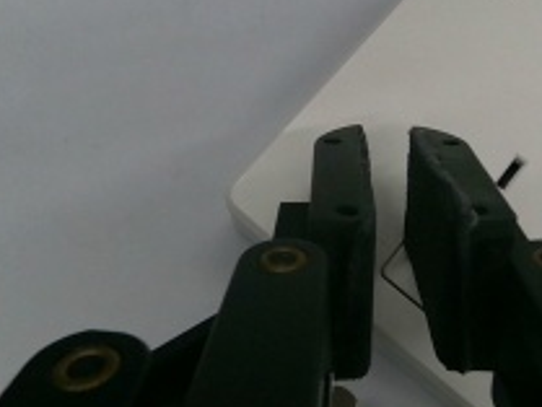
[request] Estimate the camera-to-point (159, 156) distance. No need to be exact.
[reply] 141 mm
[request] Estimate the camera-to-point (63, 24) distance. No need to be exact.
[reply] 150 mm
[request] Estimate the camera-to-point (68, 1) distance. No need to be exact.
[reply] 152 mm
